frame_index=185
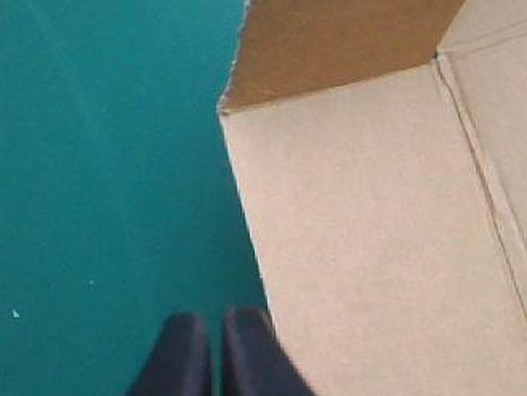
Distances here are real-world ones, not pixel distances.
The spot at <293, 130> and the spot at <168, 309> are 125 mm apart.
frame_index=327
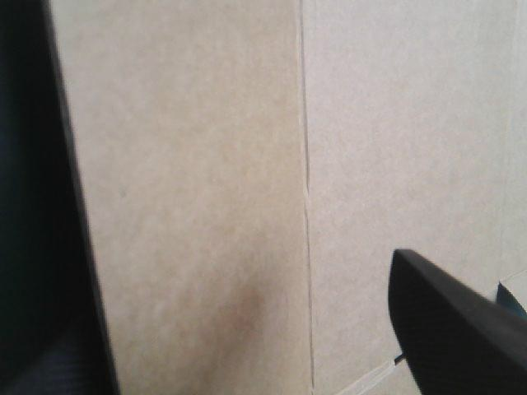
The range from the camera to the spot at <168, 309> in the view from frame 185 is 398 mm.
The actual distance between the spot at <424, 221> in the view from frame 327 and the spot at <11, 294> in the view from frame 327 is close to 193 mm.
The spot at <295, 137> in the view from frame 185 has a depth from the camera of 326 mm.
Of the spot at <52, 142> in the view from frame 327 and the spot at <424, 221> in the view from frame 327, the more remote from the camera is the spot at <424, 221> in the view from frame 327.
